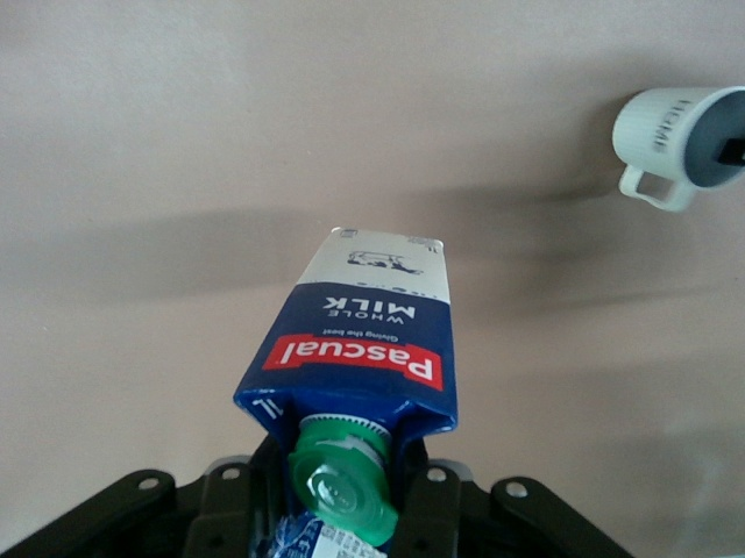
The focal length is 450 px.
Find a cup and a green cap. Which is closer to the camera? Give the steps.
Cup: pixel (681, 134), depth ≈ 36.9 cm
Green cap: pixel (340, 456), depth ≈ 12.1 cm
Compare the depths: 12.1 < 36.9
Closer to the camera: green cap
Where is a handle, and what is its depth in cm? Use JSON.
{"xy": [679, 198], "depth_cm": 39.7}
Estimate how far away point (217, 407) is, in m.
0.586
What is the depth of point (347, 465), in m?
0.121
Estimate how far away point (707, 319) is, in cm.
57.1
